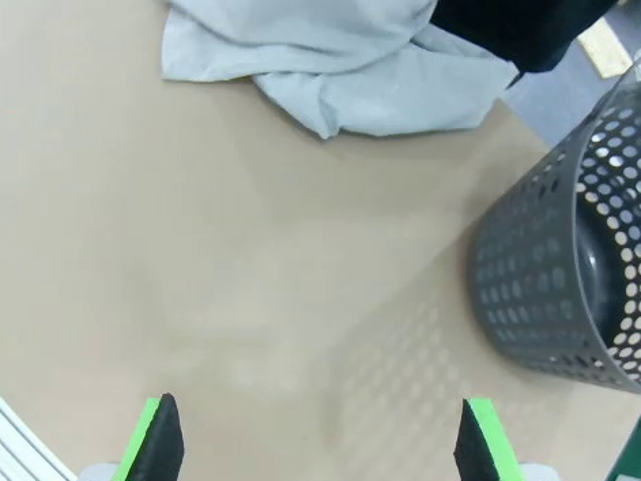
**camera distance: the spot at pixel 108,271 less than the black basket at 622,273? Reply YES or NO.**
YES

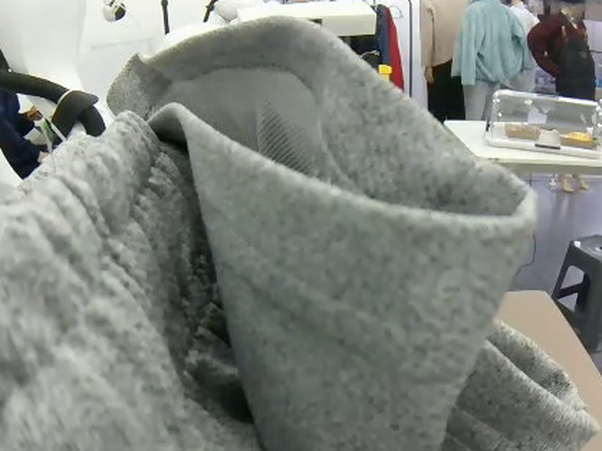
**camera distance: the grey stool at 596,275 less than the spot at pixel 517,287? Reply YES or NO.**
YES

